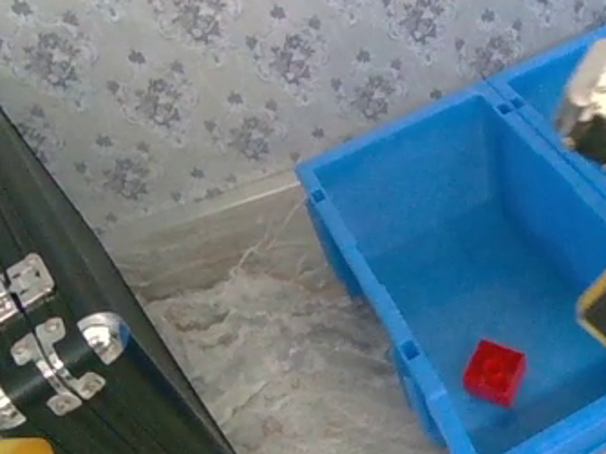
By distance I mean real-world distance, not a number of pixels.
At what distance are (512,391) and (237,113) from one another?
1.102ft

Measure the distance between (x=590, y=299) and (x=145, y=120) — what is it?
42.7cm

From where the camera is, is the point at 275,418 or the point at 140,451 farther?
the point at 275,418

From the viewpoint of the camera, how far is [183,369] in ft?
1.80

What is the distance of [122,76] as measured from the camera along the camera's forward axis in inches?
23.12

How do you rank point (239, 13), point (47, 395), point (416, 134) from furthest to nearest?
point (239, 13)
point (416, 134)
point (47, 395)

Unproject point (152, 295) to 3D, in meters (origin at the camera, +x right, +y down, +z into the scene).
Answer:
(-0.121, 0.056, 0.607)

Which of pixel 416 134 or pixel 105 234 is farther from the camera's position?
pixel 105 234

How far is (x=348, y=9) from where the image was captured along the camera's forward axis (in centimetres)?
57.9

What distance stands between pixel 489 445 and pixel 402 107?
334mm

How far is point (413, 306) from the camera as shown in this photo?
20.51 inches

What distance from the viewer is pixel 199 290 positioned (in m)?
0.60

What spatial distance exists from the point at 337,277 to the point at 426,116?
0.15 m

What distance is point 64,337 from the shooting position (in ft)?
1.00

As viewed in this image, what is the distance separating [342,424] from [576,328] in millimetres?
173

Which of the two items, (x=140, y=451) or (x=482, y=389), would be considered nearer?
(x=140, y=451)

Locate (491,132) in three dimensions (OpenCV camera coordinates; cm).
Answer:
(13.7, -6.8, 50.2)

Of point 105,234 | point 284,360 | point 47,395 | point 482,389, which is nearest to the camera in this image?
point 47,395

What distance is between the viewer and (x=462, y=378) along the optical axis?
18.45 inches

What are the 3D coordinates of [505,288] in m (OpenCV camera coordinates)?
(0.149, 0.045, 0.509)

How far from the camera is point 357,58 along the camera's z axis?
614 mm

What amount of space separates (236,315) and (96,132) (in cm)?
19.7

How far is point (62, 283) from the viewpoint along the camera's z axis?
0.33 metres
